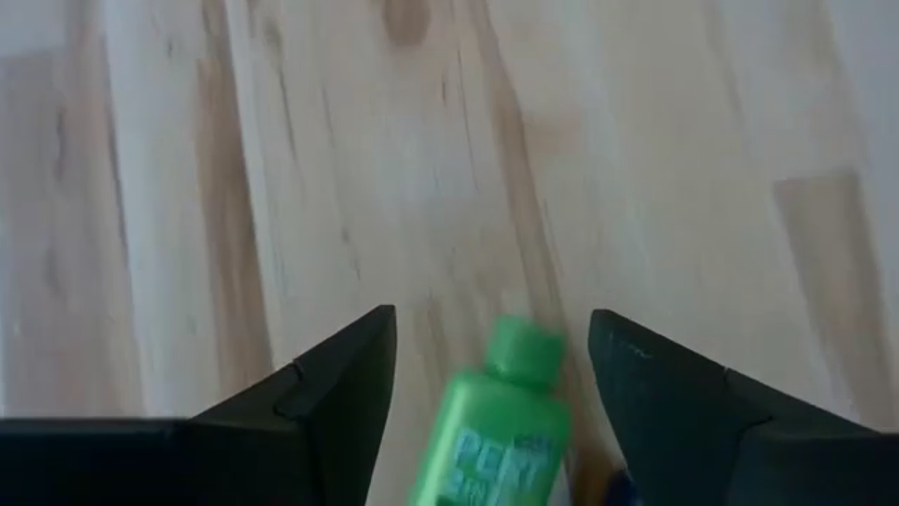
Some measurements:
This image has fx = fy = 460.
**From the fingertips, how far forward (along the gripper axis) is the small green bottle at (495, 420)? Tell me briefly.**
Around 8 millimetres forward.

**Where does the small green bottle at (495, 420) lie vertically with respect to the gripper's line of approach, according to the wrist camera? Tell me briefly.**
Go 32 millimetres down.

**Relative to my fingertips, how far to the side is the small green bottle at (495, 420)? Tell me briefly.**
Just about 2 millimetres right.

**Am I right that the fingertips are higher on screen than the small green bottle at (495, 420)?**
Yes.

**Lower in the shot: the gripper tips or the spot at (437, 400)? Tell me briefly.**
The spot at (437, 400) is lower in the shot.

